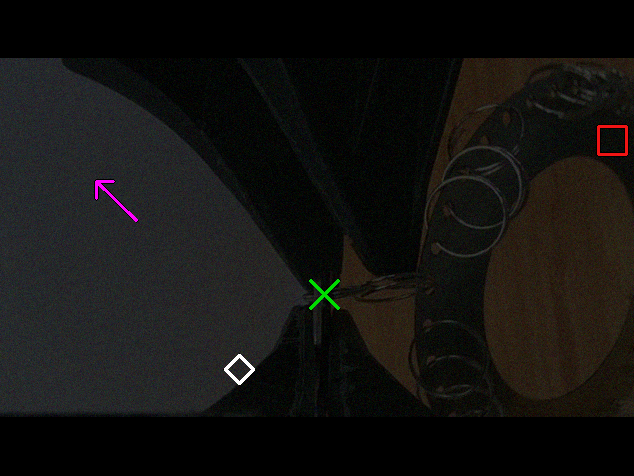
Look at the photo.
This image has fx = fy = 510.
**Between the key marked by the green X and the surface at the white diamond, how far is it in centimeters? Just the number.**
65

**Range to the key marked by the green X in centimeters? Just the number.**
13

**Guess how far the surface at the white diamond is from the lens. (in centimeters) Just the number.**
75

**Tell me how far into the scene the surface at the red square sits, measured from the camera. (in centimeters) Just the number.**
15

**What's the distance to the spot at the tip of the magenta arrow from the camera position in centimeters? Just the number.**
73

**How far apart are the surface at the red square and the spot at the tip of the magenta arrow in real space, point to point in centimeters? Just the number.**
71

